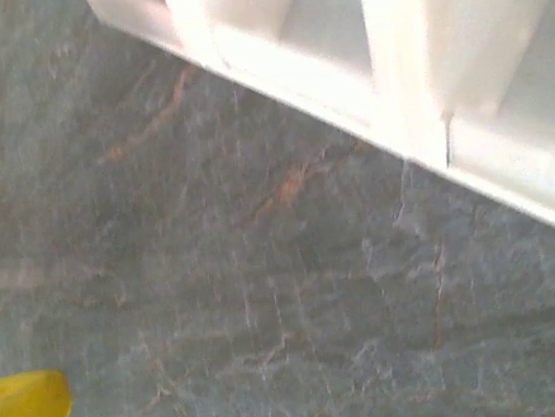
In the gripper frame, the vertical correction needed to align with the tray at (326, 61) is 42 millimeters up.
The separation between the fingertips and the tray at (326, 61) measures 121 millimeters.
